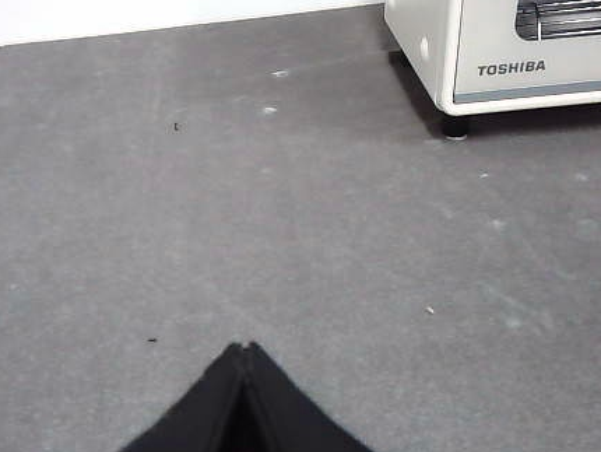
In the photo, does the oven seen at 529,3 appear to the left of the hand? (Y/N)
N

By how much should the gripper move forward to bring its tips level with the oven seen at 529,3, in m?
about 0.292 m

